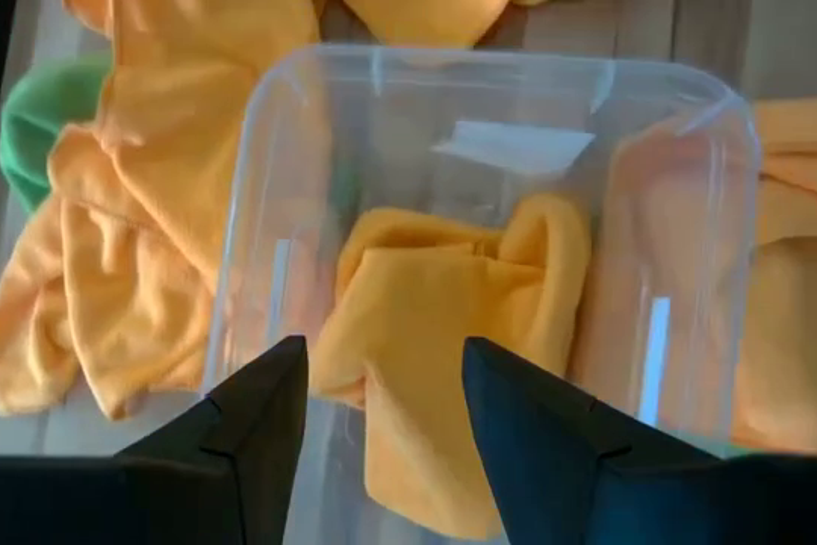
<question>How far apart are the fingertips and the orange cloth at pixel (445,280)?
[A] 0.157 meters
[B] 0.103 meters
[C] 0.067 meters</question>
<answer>[A] 0.157 meters</answer>
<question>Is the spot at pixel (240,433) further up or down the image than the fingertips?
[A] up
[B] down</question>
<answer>[B] down</answer>
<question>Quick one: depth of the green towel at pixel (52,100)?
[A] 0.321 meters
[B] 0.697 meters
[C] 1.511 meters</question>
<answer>[A] 0.321 meters</answer>
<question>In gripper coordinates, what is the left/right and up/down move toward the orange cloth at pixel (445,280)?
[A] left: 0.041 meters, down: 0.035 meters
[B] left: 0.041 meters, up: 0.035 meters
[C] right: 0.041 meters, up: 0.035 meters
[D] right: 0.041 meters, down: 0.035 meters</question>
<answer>[D] right: 0.041 meters, down: 0.035 meters</answer>
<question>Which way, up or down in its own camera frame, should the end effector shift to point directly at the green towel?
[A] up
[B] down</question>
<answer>[A] up</answer>
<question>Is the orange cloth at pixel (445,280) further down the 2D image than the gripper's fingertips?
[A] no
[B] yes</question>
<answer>[A] no</answer>
